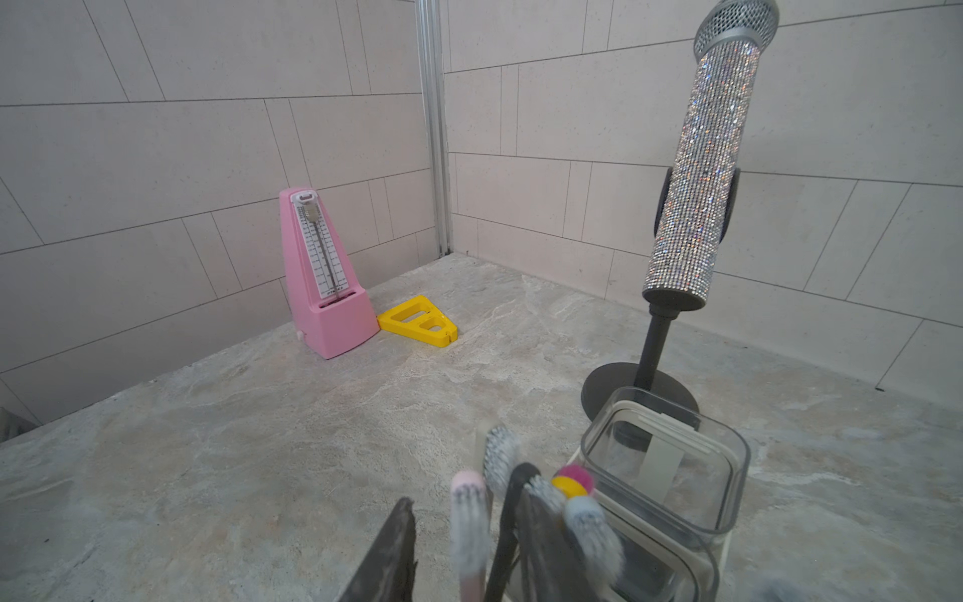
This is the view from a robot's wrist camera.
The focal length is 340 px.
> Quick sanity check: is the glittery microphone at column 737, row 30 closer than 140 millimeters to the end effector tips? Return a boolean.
False
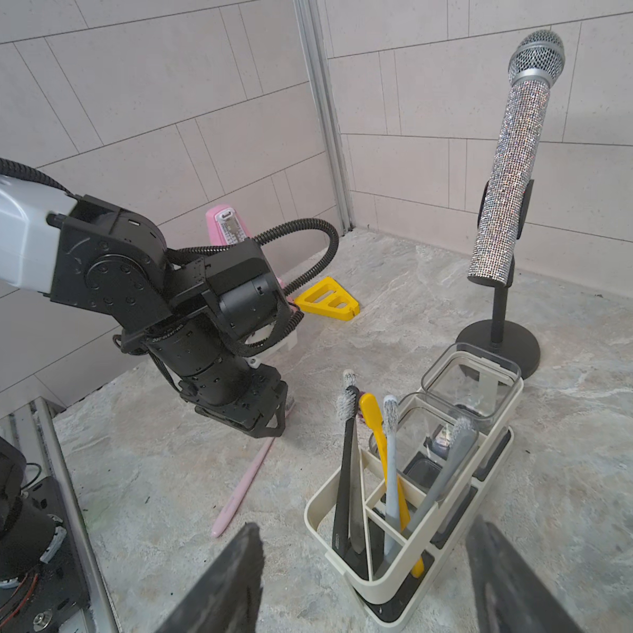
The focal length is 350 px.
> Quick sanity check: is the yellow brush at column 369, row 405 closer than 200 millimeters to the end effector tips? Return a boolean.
True
